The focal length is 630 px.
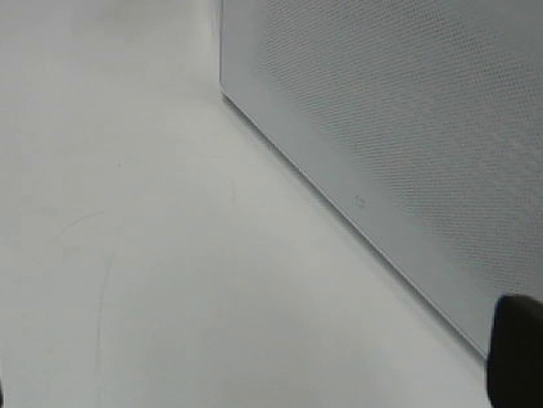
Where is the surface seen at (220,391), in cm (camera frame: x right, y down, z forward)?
(-3.0, 11.1, 37.2)

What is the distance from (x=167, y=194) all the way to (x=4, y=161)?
131mm

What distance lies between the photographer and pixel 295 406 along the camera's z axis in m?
0.370

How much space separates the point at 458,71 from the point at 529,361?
0.233 metres

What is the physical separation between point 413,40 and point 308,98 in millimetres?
113

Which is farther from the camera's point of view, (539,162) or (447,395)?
(447,395)

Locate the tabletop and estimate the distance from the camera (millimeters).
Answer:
(30, 184), 468 millimeters

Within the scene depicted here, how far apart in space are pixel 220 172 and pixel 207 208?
0.038 m

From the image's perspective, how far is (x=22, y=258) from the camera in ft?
1.391

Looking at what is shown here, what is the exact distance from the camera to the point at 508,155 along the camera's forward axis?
31.3 centimetres

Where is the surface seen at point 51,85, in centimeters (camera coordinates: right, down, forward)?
(-19.0, -10.3, 54.4)

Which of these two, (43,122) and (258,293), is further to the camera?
(43,122)

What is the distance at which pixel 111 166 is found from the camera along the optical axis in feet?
1.594

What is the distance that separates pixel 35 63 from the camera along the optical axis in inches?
22.13

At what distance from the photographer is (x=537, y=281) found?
0.331 metres

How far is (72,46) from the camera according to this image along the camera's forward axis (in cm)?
58.2

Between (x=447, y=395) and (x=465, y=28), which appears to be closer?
(x=465, y=28)

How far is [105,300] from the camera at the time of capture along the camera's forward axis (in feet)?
1.335
